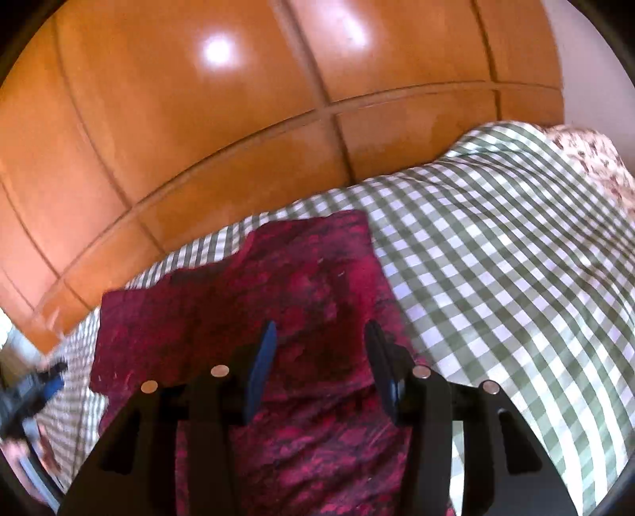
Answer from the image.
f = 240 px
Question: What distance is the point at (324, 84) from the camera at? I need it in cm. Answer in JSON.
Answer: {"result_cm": 30.8}

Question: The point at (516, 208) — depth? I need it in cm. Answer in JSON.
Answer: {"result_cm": 24.3}

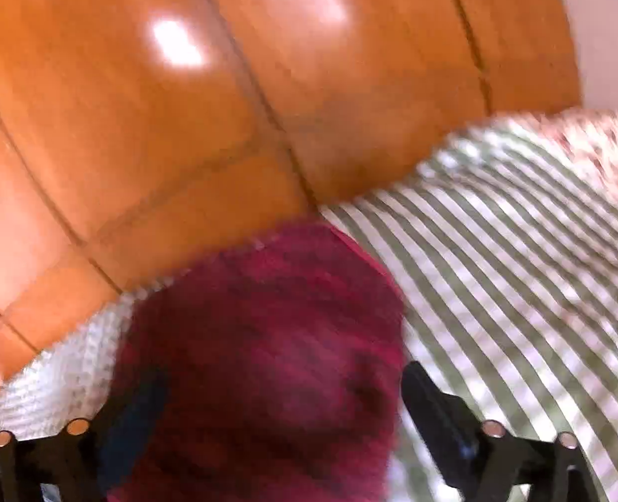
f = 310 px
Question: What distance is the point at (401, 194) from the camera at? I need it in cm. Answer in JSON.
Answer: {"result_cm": 41.5}

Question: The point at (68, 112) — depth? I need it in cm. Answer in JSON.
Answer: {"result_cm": 35.6}

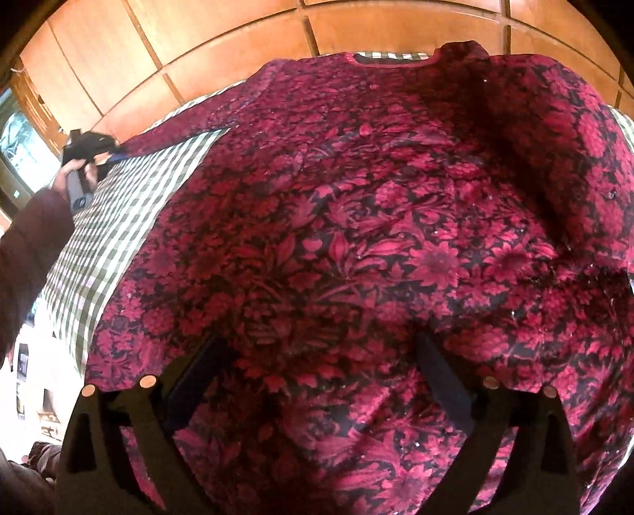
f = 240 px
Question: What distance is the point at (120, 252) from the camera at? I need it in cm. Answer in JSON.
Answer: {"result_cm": 22.5}

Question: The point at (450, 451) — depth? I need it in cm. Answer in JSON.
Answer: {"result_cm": 7.5}

